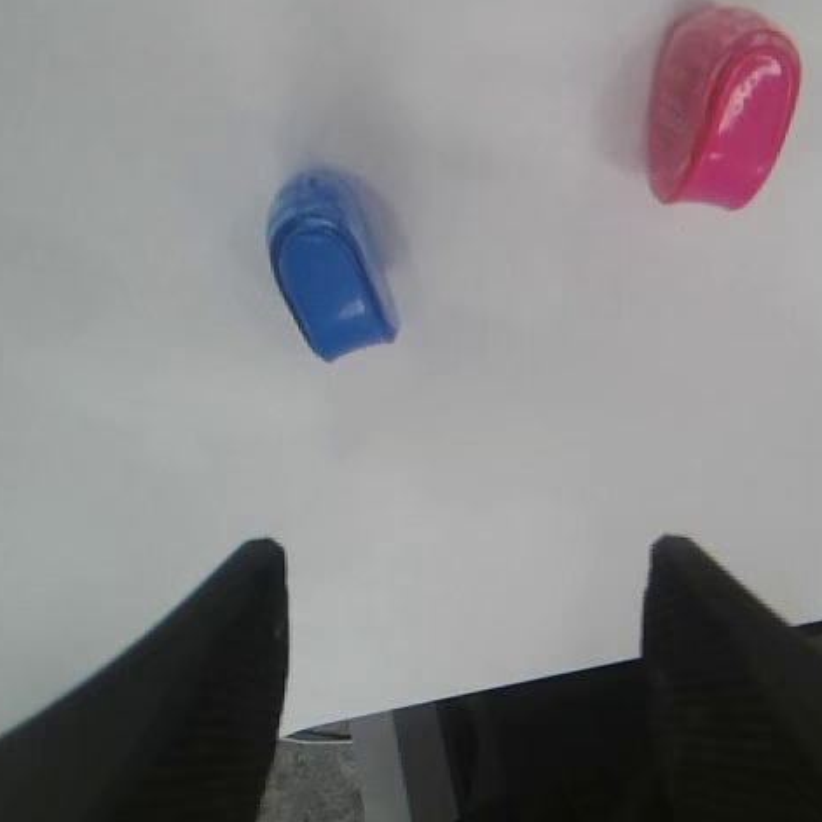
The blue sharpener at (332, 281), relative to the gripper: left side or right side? left
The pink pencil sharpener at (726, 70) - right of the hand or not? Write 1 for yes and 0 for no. 1
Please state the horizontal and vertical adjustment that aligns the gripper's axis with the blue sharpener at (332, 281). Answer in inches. left 1.1 / up 1.1
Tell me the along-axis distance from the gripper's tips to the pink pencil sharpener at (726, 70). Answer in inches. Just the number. 2.9
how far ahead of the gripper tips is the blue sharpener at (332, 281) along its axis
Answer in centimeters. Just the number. 6.8
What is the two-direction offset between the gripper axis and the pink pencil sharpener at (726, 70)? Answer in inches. right 2.0 / up 2.7
